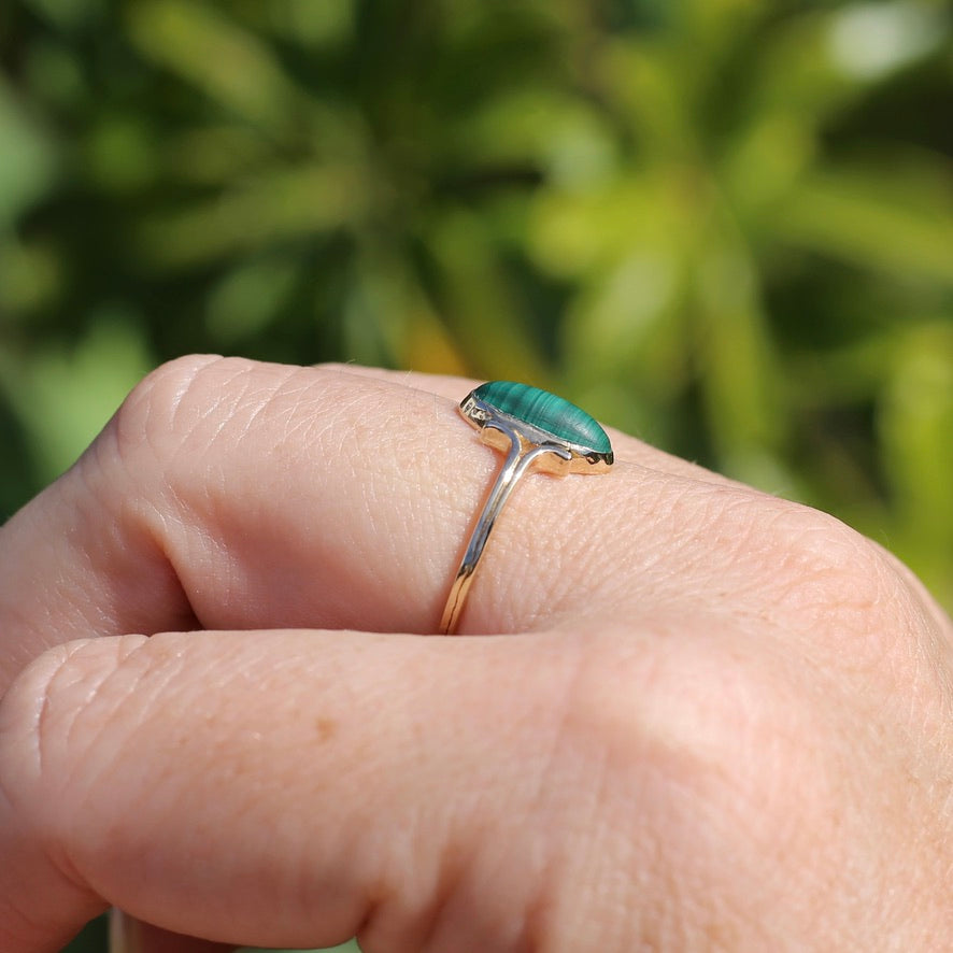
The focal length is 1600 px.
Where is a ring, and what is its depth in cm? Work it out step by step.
Position in the image: (526, 450)
Opposite edges: (440, 630), (554, 394)
Size in the image = sqrt((554 - 440)**2 + (630 - 394)**2) = 262 px
True size ~ 1.9 cm
Depth = focal length * true size / size in the image = 1600 * 1.9 / 262 = 11.6 cm
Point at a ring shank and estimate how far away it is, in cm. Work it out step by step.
Position in the image: (489, 517)
Opposite edges: (440, 631), (524, 446)
Size in the image = sqrt((524 - 440)**2 + (631 - 446)**2) = 203 px
True size ~ 1.4 cm
Depth = focal length * true size / size in the image = 1600 * 1.4 / 203 = 11.0 cm
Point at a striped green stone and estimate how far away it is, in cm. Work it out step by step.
Position in the image: (545, 413)
Opposite edges: (481, 384), (611, 444)
Size in the image = sqrt((611 - 481)**2 + (444 - 384)**2) = 143 px
True size ~ 1.0 cm
Depth = focal length * true size / size in the image = 1600 * 1.0 / 143 = 11.2 cm
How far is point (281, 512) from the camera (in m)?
0.114
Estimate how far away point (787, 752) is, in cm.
9.9
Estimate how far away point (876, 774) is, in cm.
10.2
